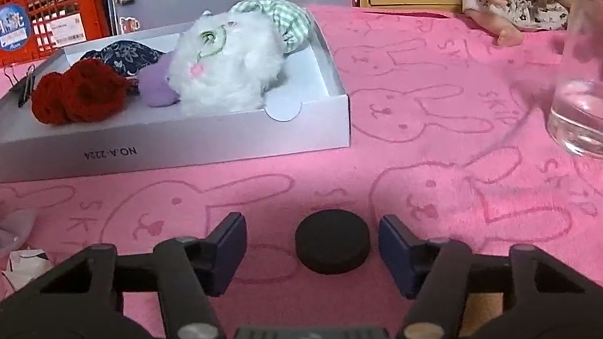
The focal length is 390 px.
Seen from the camera, which direction should I sweep my arm to get from the black disc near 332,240 over to the pale lilac bow: right or left?
left
Would the black disc need a longer hook than the white plush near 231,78 to pull it in to the camera?
no
If a push sent the pale lilac bow sliding away from the black disc, which direction would it head from the camera's viewpoint, right or left?
left
To spot the white shallow box near 6,146 near the beginning of an edge-to-edge sweep of the photo, should the sweep begin at the left or right edge?
left
Consider two claims. First: the black disc is farther from the lens than the white plush. Second: the white plush is farther from the lens than the black disc. Which one is correct, the first claim or the second claim?
the second claim
Hooking the white shallow box near 6,146 and towing it rightward across the picture would take it which way, away from the centre or toward the centre?
toward the centre
